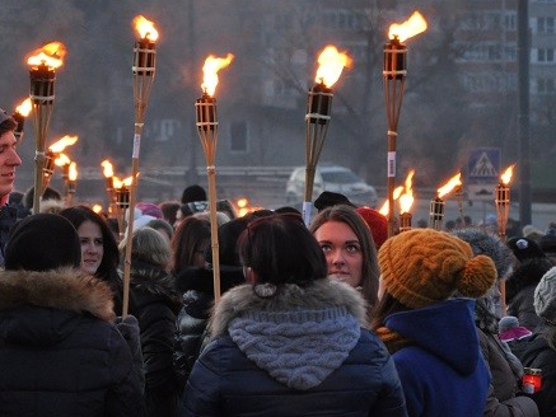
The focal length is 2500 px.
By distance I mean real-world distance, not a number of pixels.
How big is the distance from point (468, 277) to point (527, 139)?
89.4 feet

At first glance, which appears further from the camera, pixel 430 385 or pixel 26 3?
pixel 26 3

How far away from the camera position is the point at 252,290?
758cm

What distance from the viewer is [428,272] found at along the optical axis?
27.5ft

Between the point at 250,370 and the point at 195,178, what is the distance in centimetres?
7078

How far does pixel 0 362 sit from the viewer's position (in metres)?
7.34

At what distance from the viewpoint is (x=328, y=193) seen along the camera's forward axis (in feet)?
40.5

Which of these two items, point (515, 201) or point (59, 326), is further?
point (515, 201)

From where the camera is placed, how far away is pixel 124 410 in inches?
297

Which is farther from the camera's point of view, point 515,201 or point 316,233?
point 515,201

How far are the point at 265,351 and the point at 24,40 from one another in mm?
68064

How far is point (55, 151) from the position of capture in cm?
1620

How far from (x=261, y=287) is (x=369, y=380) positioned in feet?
1.44

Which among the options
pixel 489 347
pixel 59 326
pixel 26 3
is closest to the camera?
pixel 59 326

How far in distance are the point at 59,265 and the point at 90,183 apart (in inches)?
2782

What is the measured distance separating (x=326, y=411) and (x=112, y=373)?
2.14 feet

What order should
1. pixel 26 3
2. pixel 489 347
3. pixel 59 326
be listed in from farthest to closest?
1. pixel 26 3
2. pixel 489 347
3. pixel 59 326

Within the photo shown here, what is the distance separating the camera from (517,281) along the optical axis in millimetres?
15790

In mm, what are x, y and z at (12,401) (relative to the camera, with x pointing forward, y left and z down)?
(7319, 779, 564)

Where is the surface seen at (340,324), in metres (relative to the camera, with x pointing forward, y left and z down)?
(7.47, -0.19, 0.35)

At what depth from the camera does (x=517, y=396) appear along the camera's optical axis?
9769 mm

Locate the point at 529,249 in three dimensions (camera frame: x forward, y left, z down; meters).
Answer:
(16.87, -1.70, 0.28)

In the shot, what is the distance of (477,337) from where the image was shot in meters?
8.65
